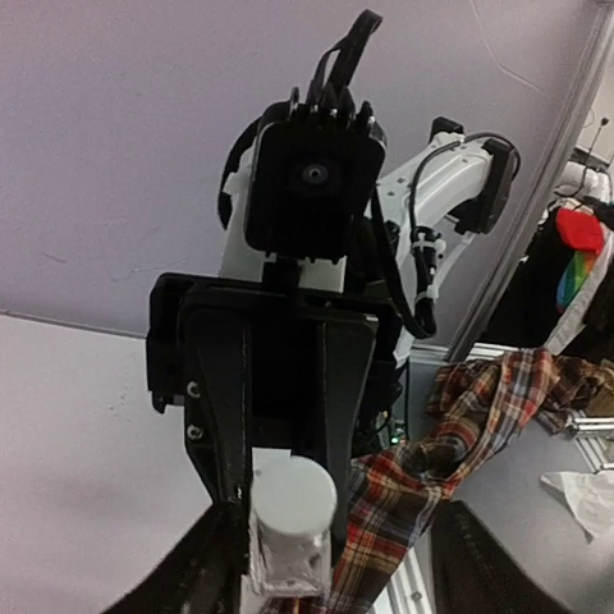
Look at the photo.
What vertical offset, in the gripper frame, lies between the white cap at (293, 491) and the gripper's approach axis? Give it in cm.
up 2.3 cm

What lateral offset do the fingertips have to make up to be aligned with the white cap at (293, 491)? Give it in cm.
left 0.9 cm

